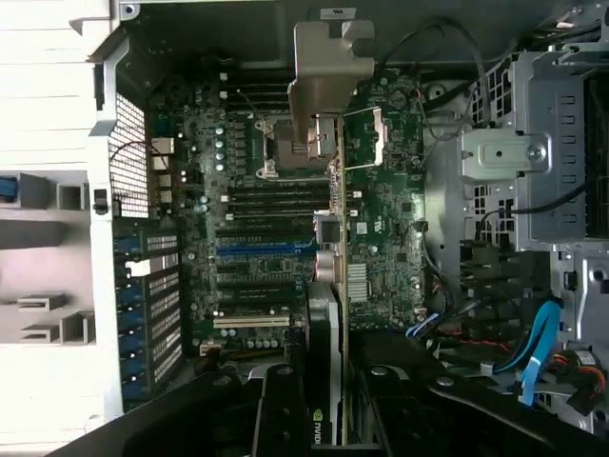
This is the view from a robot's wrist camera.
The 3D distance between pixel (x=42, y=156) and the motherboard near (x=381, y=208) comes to 411 millimeters.
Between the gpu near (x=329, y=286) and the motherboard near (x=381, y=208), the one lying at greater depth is the motherboard.
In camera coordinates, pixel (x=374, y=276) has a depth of 439 millimeters.
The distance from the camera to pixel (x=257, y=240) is 433 millimeters.
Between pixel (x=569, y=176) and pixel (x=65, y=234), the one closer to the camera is pixel (x=569, y=176).
